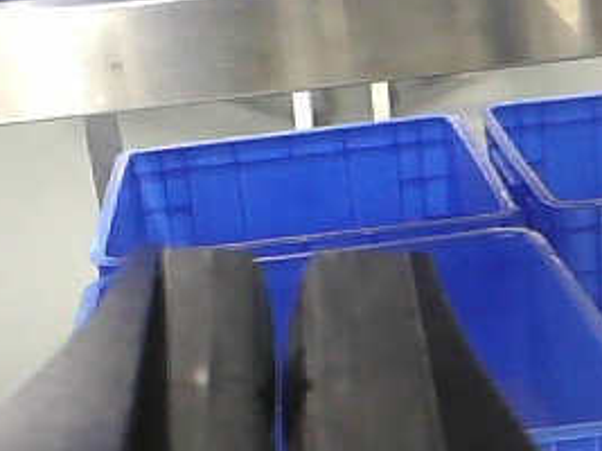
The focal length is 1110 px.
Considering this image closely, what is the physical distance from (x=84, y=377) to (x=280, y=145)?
127.4 cm

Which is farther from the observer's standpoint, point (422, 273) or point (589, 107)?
point (589, 107)

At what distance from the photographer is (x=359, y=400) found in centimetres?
9.2

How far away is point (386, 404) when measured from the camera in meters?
0.091

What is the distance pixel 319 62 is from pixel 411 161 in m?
0.817

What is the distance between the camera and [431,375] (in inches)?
3.76

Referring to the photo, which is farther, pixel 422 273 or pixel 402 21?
pixel 402 21

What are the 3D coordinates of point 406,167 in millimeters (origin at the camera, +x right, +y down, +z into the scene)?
(132, -72, 1397)

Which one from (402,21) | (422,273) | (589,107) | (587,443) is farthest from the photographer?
(589,107)

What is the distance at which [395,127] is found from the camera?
1374 mm

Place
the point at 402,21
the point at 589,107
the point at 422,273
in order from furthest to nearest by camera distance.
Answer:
the point at 589,107 → the point at 402,21 → the point at 422,273

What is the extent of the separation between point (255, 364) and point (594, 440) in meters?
0.749

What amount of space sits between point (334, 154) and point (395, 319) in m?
1.276

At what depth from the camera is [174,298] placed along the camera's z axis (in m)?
0.109

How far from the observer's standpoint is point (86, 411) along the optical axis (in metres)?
0.086

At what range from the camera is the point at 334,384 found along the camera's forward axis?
0.310 ft

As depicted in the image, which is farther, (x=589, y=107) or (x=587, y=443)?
(x=589, y=107)

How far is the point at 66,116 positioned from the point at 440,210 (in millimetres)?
886

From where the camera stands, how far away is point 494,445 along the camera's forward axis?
87mm

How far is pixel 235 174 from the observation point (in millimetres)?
1375

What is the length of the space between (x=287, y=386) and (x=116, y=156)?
1.273 meters

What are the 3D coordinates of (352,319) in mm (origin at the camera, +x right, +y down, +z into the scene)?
(5, 8, 103)

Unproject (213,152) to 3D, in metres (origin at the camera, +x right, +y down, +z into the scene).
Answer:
(-0.107, -0.089, 1.356)
